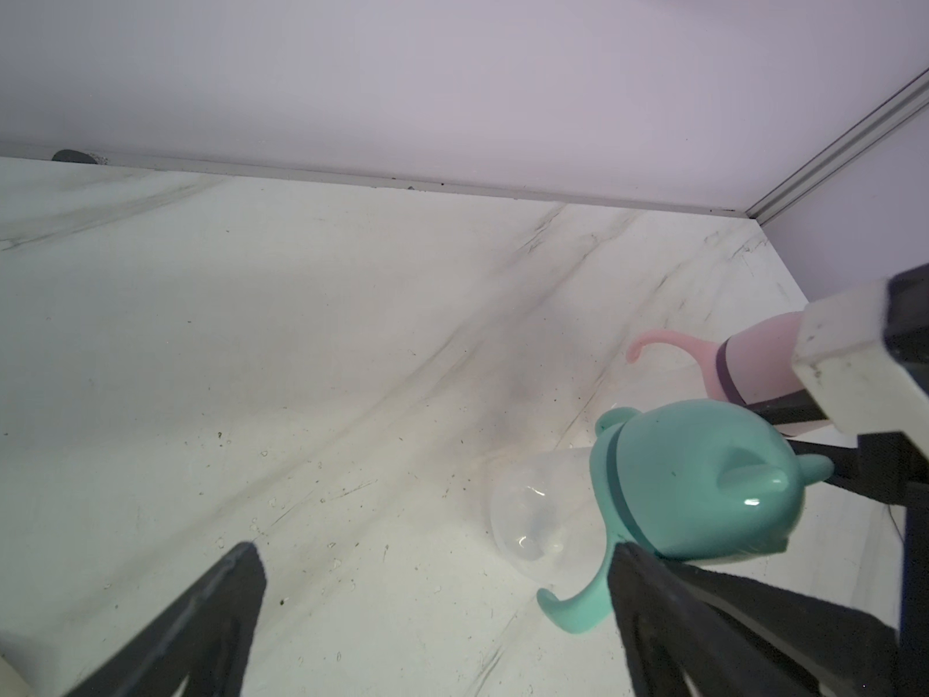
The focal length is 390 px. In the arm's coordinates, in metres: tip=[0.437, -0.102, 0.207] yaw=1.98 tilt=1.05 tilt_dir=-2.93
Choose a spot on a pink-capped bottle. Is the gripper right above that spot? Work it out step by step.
Pink-capped bottle: pixel (758, 356)
Going straight down, the gripper lands at: (348, 587)
Gap right in the picture ≈ 0.213 m
Gap up in the picture ≈ 0.111 m
Picture right, in the arm's axes = (cos(yaw), sin(yaw)) = (cos(1.98), sin(1.98)) = (-0.398, 0.917)
Picture up, in the arm's axes = (-sin(yaw), cos(yaw)) = (-0.917, -0.398)
Move = gap right * picture right + gap up * picture up = 0.213 * (-0.398, 0.917) + 0.111 * (-0.917, -0.398) = (-0.187, 0.151) m
Goal = tip + move = (0.437, -0.102) + (-0.187, 0.151) = (0.250, 0.049) m
Length of the move = sqrt((-0.187)^2 + 0.151^2) = 0.240 m
Lined up (within 0.02 m)? 0.240 >= 0.02, so no
